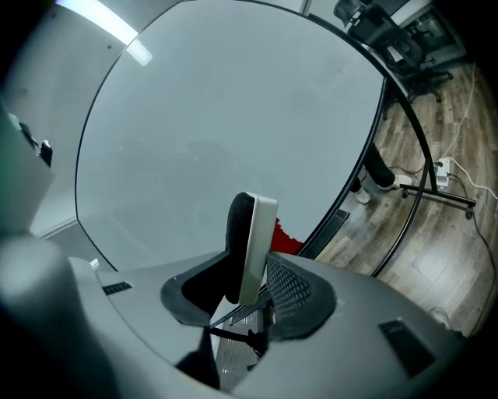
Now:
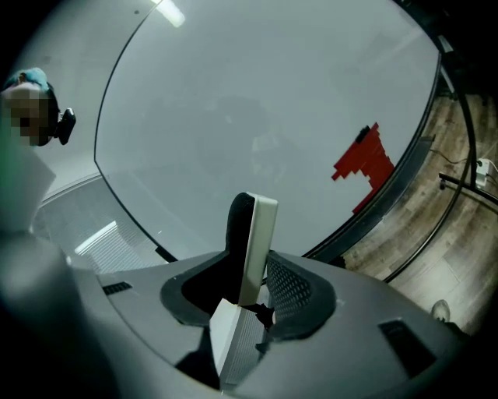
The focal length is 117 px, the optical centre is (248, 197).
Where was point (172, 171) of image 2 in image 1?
[144, 255]
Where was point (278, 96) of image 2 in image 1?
[195, 216]
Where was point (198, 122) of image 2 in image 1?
[152, 230]
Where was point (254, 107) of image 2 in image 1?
[182, 224]
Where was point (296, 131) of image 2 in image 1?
[211, 238]
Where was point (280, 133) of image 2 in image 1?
[201, 240]
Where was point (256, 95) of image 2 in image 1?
[181, 216]
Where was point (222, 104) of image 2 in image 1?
[163, 221]
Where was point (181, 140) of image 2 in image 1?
[145, 238]
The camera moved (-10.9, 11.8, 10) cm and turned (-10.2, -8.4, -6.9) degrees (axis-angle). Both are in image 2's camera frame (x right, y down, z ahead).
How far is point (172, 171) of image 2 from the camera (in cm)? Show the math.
Match in image 1: (144, 255)
Lens distortion: too large to triangulate
Depth ≈ 18.6 cm
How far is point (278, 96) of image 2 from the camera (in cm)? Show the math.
Match in image 1: (195, 216)
Lens distortion: too large to triangulate
Depth ≈ 12.2 cm
